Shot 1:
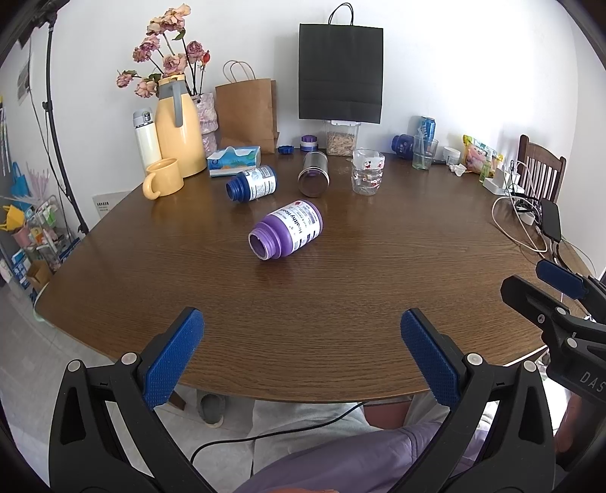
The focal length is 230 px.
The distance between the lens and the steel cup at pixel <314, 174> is 45cm.
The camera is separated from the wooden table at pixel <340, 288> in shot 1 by 29cm.
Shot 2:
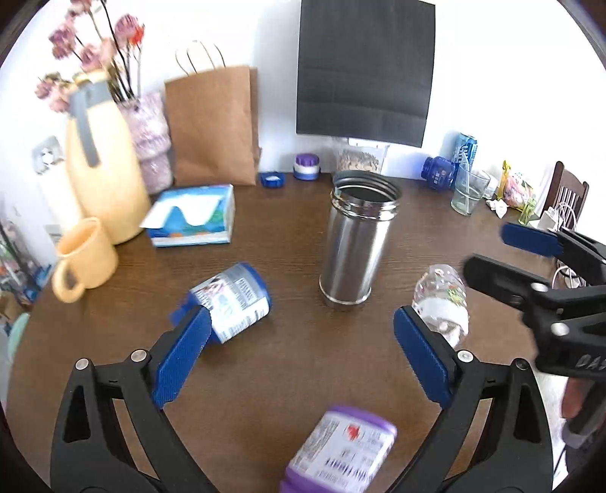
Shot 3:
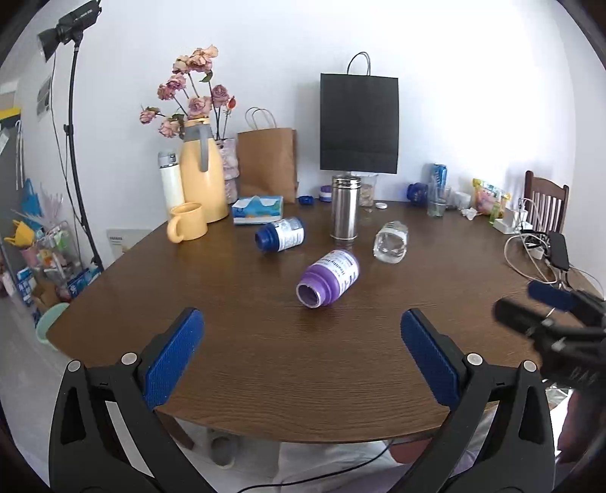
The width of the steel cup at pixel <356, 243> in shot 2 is 6cm.
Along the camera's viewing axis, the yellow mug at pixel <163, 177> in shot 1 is 48cm out.
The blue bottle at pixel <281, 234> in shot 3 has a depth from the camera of 46cm.
